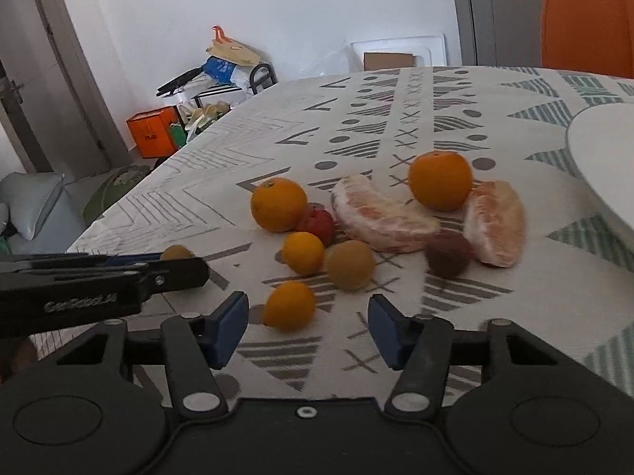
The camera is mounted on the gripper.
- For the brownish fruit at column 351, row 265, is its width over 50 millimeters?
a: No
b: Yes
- a
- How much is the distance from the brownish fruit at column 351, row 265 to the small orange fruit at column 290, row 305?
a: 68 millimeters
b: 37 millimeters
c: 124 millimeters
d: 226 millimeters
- b
